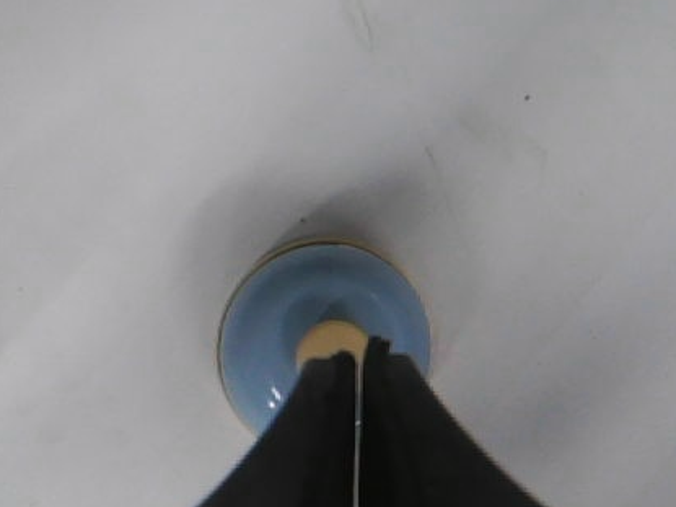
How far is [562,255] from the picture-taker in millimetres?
238

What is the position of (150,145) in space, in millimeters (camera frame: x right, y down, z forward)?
(-54, -31, 233)

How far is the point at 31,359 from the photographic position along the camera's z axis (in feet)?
0.77

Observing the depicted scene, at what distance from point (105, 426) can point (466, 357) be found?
107 mm

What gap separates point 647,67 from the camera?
241mm

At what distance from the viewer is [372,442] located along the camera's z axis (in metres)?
0.10

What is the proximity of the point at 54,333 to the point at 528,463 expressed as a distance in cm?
14.3

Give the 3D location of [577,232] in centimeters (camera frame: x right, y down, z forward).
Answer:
(7.2, -0.6, 23.9)

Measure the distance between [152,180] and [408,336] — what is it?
3.51 inches

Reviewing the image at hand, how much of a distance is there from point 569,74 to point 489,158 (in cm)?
3.6

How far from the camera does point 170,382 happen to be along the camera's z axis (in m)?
0.23

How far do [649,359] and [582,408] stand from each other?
0.082 ft

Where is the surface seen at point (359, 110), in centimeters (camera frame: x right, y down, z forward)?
(0.6, -4.3, 23.6)

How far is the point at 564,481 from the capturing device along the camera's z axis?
9.36 inches

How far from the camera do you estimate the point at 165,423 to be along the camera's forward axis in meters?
0.23

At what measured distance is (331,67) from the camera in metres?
0.24

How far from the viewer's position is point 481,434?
23.7cm
